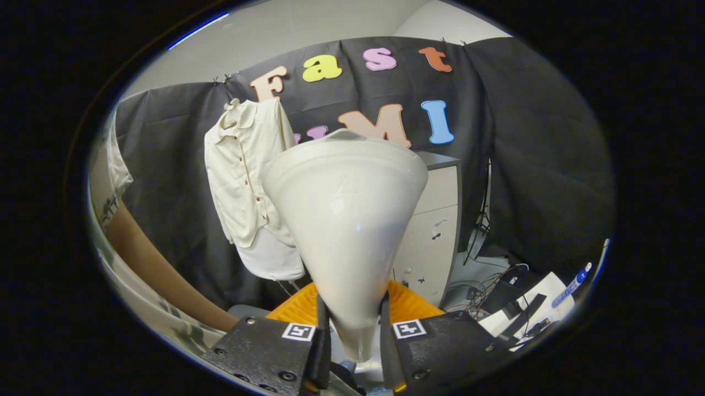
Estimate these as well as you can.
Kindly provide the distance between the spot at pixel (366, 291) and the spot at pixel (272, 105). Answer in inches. 19.7 inches or so.
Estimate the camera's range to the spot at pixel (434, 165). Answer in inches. The depth is 14.6 inches.
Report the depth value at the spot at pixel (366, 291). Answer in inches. Maybe 3.6 inches.
